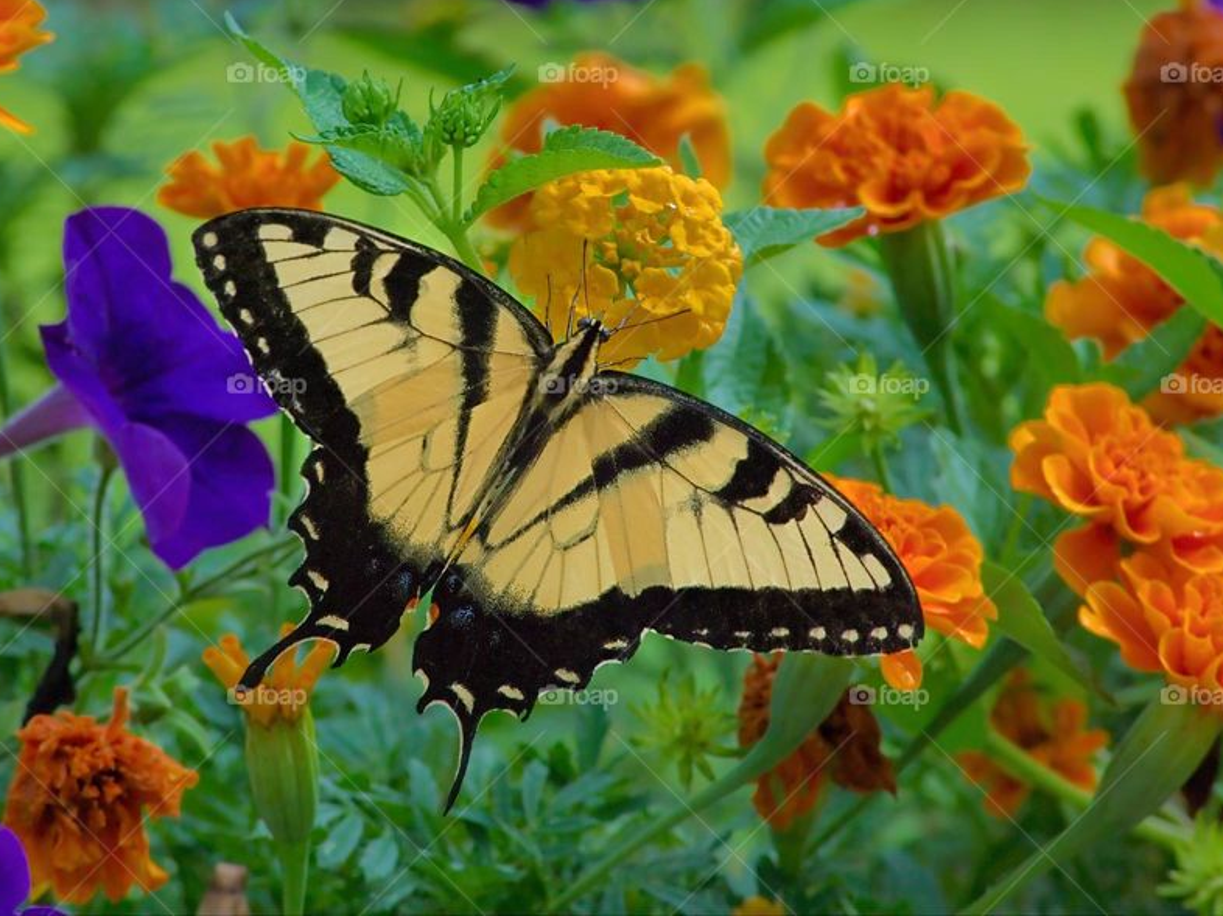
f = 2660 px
**Question:** What's the z-distance of the butterfly at 525,482 from the camera? Tell me briefly.
**Answer:** 33.5 centimetres from the camera.

**Question:** For this image, is the purple petunia flower at 151,388 less than 90 centimetres away from the camera? Write 1 for yes and 0 for no.
**Answer:** 1

**Question:** distance camera the surface at 669,209
Tell me briefly.
**Answer:** The depth is 32.6 centimetres.

**Question:** Depth of the surface at 381,467 from the viewer? Tell me briefly.
**Answer:** It's 33.8 centimetres away.

**Question:** How much distance lies between the purple petunia flower at 151,388 and the butterfly at 525,482, point to point? Tell me briefly.
**Answer:** About 6.2 centimetres.

**Question:** How far away from the viewer does the surface at 489,338 sit? Tell me briefly.
**Answer:** I'd estimate 33.6 centimetres.

**Question:** Checking: how far is the surface at 677,330 from my camera right now? Tell me briefly.
**Answer:** Looks like 32.9 centimetres.

